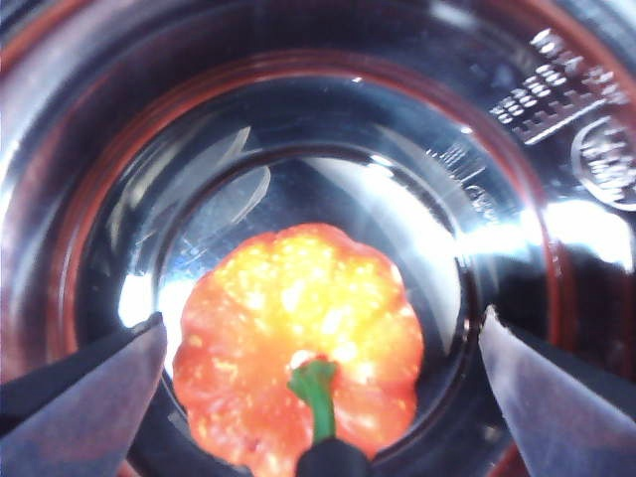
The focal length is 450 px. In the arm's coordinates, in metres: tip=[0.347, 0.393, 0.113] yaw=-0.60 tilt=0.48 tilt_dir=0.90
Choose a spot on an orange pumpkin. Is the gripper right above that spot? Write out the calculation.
Orange pumpkin: at (299, 343)
Spot straight below the gripper: (325, 323)
Gap right in the picture ≈ -0.008 m
Gap up in the picture ≈ -0.003 m
Picture right, in the arm's axes = (cos(yaw), sin(yaw)) = (cos(-0.60), sin(-0.60)) = (0.825, -0.565)
Picture up, in the arm's axes = (-sin(yaw), cos(yaw)) = (0.565, 0.825)
Move = gap right × picture right + gap up × picture up = -0.008 × (0.825, -0.565) + (-0.003) × (0.565, 0.825) = (-0.008, 0.002) m
Goal = tip + move = (0.347, 0.393) + (-0.008, 0.002) = (0.339, 0.395) m
Distance to move = √((-0.008)² + 0.002²) = 0.008 m
Lined up (within 0.02 m)? 0.008 < 0.02, so yes
